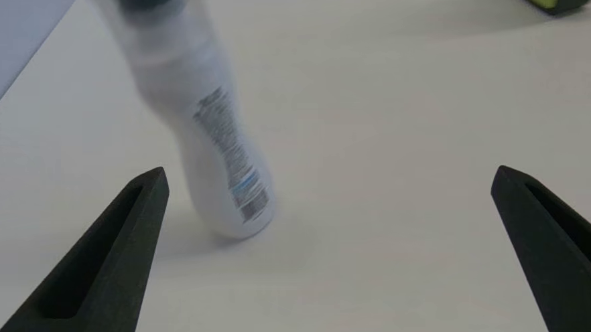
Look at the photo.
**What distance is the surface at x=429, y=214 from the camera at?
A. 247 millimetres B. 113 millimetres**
A.

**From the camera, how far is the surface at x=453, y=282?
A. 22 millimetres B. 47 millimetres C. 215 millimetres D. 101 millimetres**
C.

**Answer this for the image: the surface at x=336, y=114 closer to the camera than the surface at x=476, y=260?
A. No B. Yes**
A.

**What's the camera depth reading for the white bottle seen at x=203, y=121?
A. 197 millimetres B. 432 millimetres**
A.

